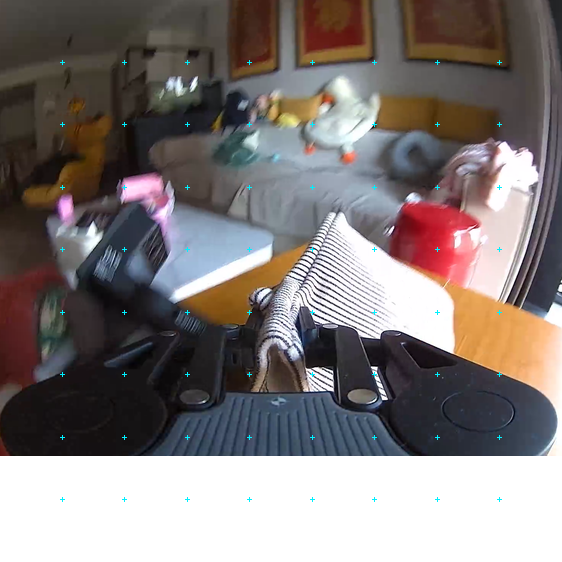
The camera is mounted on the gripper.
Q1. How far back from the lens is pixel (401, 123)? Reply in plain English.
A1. The image puts pixel (401, 123) at a depth of 1.59 metres.

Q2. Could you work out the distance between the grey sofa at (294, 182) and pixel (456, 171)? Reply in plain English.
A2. The segment joining the grey sofa at (294, 182) and pixel (456, 171) has a length of 0.82 metres.

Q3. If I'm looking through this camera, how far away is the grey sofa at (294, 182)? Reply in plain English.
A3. The camera depth at the grey sofa at (294, 182) is 1.46 metres.

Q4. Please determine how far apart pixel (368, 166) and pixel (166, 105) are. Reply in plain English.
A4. The straight-line distance between pixel (368, 166) and pixel (166, 105) is 2.19 metres.

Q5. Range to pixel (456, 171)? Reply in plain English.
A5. The camera depth at pixel (456, 171) is 0.85 metres.

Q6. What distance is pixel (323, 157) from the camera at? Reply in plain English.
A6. In this image, the depth of pixel (323, 157) is roughly 1.88 metres.

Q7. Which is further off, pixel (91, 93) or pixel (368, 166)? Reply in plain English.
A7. Of pixel (91, 93) and pixel (368, 166), the camera is farther from pixel (91, 93).

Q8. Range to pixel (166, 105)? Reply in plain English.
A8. Relative to the camera, pixel (166, 105) sits at a depth of 2.65 metres.

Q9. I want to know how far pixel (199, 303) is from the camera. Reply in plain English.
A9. By my estimate, pixel (199, 303) is 0.38 metres from the camera.

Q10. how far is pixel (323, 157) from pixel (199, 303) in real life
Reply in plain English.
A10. The estimated distance from pixel (323, 157) to pixel (199, 303) is 1.65 metres.

